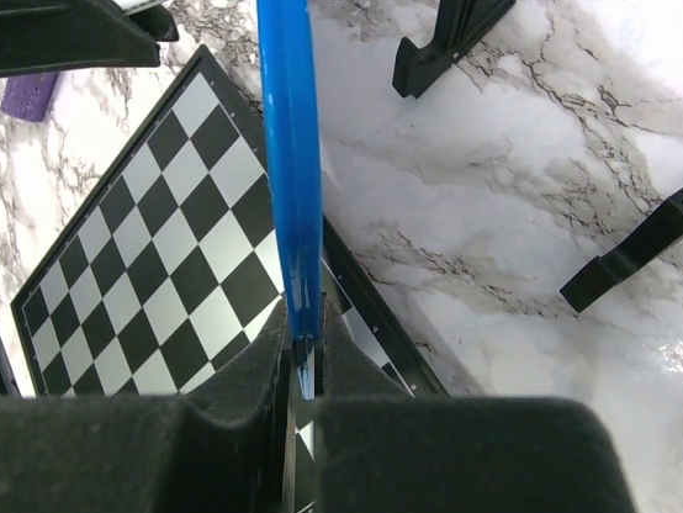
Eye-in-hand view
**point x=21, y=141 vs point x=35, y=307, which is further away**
Point x=21, y=141.

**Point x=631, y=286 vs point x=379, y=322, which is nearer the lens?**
Point x=631, y=286.

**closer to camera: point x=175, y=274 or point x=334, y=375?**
Point x=334, y=375.

